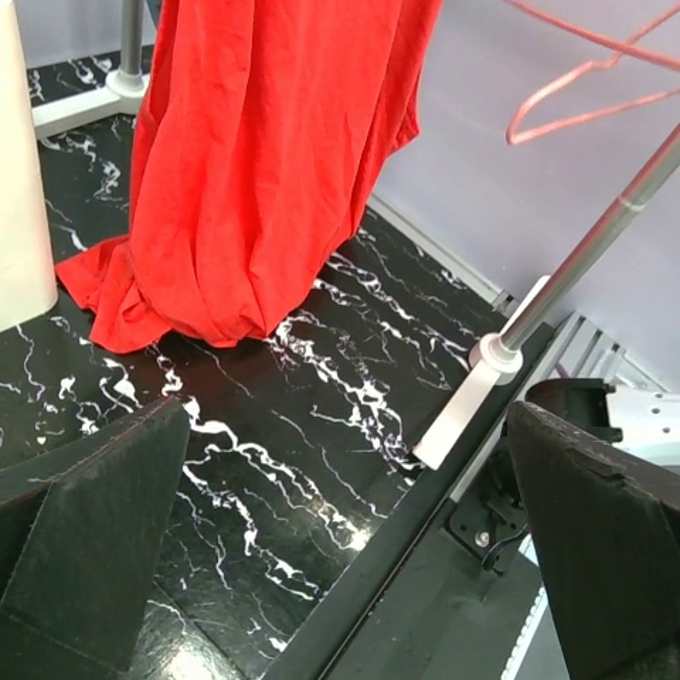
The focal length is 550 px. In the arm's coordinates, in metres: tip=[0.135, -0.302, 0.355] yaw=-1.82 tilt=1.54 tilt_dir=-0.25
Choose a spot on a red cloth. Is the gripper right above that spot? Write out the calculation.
Red cloth: pixel (276, 109)
Where the gripper would land: (199, 646)
Gap right in the picture: about -0.029 m (as if seen from straight overhead; perspective puts the point's pixel right of the landing spot)
Gap up in the picture: about 0.362 m
Picture right, in the arm's axes = (cos(yaw), sin(yaw)) = (cos(-1.82), sin(-1.82)) = (-0.247, -0.969)
Picture up, in the arm's axes = (-sin(yaw), cos(yaw)) = (0.969, -0.247)
Move = gap right * picture right + gap up * picture up = -0.029 * (-0.247, -0.969) + 0.362 * (0.969, -0.247) = (0.358, -0.061) m
Target = tip + move = (0.135, -0.302) + (0.358, -0.061) = (0.493, -0.363) m
Distance to move = sqrt(0.358^2 + (-0.061)^2) = 0.363 m
Lined up (within 0.02 m)? 0.363 >= 0.02, so no
